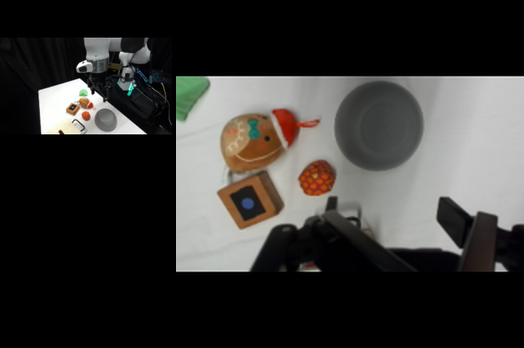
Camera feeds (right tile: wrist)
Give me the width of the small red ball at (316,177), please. 6.7 cm
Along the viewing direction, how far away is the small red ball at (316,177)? 34.4 cm
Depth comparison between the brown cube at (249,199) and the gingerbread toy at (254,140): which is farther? the brown cube
